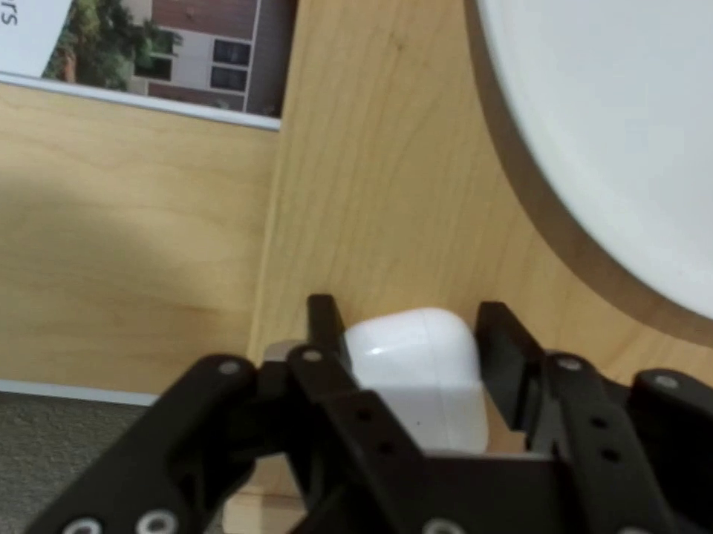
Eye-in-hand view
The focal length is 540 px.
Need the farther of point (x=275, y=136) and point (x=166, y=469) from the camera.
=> Point (x=275, y=136), I'd say.
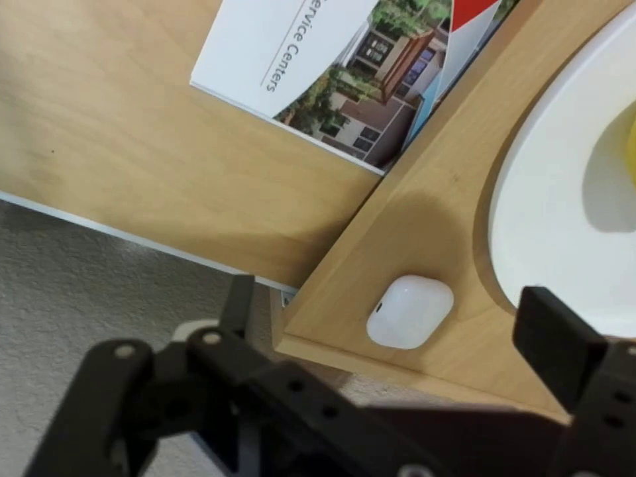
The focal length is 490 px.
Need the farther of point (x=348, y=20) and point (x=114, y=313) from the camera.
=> Point (x=114, y=313), I'd say.
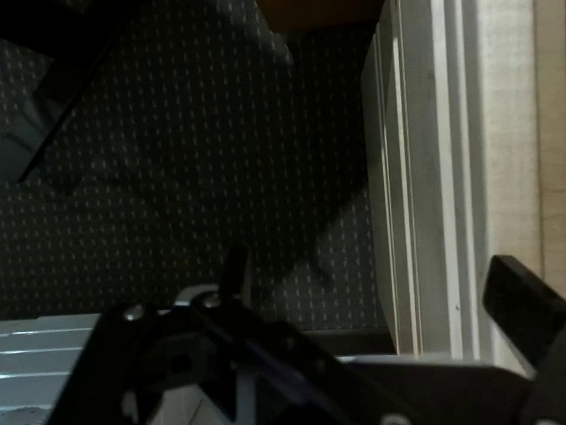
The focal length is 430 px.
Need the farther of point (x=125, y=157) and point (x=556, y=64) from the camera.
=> Point (x=125, y=157), I'd say.
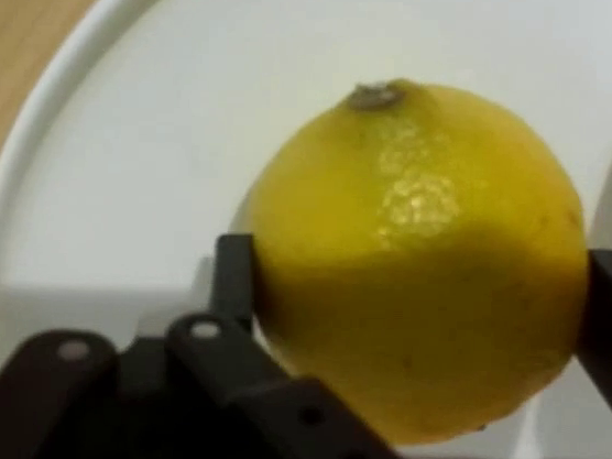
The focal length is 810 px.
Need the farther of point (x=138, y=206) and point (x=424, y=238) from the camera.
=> Point (x=138, y=206), I'd say.
